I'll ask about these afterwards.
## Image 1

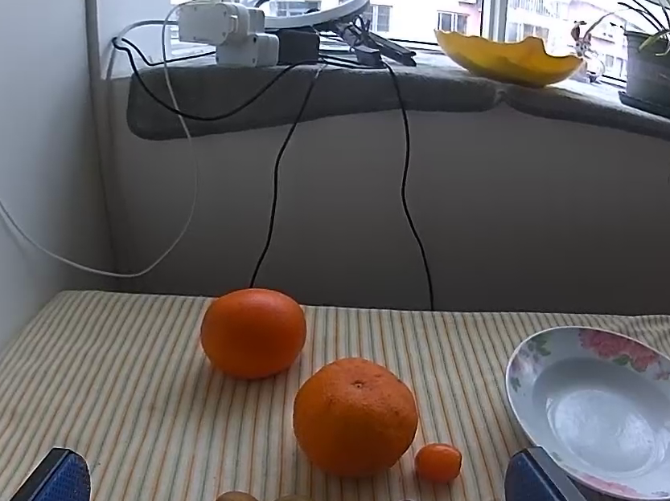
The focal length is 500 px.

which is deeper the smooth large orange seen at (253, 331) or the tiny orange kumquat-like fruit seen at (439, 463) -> I think the smooth large orange.
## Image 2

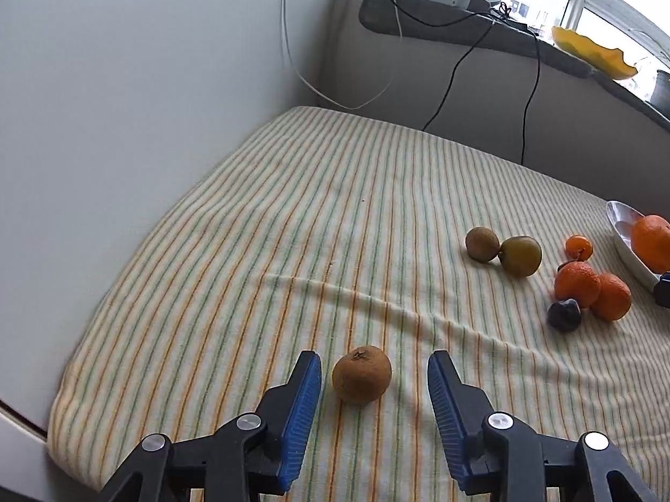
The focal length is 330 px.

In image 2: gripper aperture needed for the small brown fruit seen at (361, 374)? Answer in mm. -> Just about 28 mm.
